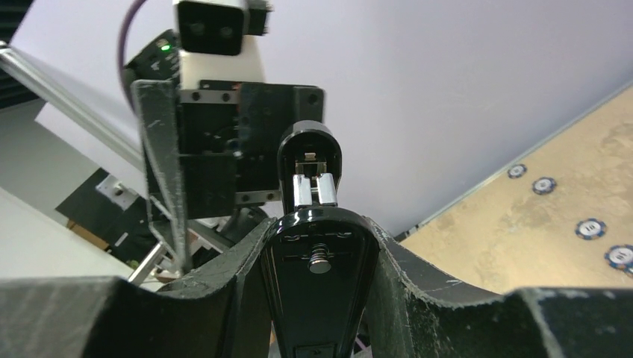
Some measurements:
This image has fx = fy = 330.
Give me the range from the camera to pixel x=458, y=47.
It's 26.2 inches away.

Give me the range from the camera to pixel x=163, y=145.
It's 7.7 inches away.

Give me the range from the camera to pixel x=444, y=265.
It's 26.7 inches away.

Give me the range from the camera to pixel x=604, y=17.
It's 24.9 inches away.

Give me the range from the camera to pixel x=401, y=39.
It's 26.1 inches away.

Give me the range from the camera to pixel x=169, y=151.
It's 7.7 inches away.

